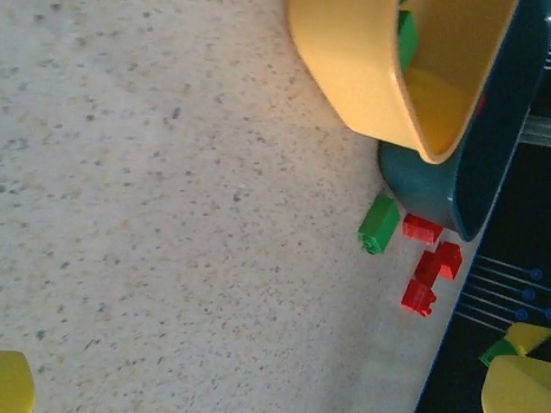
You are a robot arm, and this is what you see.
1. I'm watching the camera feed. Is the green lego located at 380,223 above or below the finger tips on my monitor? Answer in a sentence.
The green lego located at 380,223 appears above the finger tips in the image.
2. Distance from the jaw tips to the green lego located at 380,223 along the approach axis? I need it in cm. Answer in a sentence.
In the gripper's forward direction, the gap from the tips to the green lego located at 380,223 measures 26.3 centimetres.
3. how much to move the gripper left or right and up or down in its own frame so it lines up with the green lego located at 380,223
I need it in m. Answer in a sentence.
In the tool frame, pointing the fingers straight at the green lego located at 380,223 calls for a shift of 0.101 metres to the right and 0.109 metres down.
